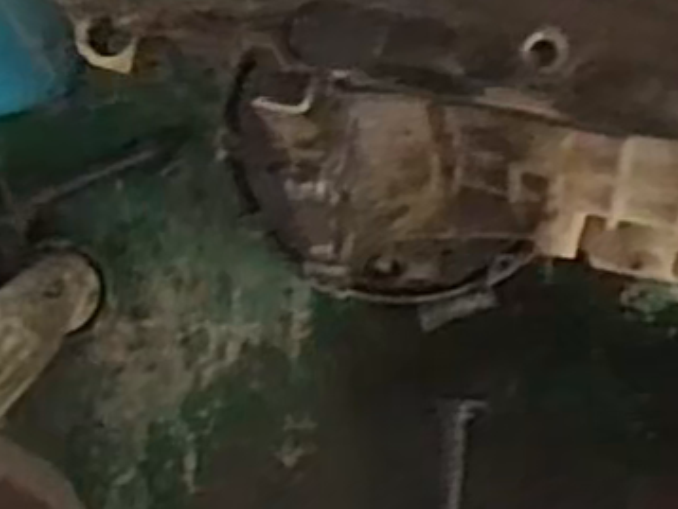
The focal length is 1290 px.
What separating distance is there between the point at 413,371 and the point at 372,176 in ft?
0.821

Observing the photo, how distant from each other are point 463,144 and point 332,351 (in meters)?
0.275

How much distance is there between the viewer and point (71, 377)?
871 mm

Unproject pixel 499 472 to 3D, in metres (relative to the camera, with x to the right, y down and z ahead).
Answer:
(0.106, 0.145, 0.846)

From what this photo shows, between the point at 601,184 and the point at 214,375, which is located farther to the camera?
the point at 214,375

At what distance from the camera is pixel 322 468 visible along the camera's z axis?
0.861 meters

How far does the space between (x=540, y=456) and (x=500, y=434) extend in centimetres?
3.1

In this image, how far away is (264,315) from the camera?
89.6 centimetres

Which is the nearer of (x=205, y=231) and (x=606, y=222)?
(x=606, y=222)

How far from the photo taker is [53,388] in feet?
2.837

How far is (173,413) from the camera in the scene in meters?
0.873

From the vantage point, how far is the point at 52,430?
866mm

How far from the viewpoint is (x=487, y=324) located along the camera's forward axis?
0.864 m

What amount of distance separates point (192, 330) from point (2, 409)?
0.443ft

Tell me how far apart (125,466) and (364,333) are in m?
0.180

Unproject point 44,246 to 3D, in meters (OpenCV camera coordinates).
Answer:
(-0.195, -0.004, 0.885)

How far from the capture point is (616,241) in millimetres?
676

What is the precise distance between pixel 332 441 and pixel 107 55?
19.78 inches

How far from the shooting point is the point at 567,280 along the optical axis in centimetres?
86.2

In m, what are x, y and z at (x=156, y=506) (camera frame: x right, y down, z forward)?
(-0.121, 0.167, 0.860)
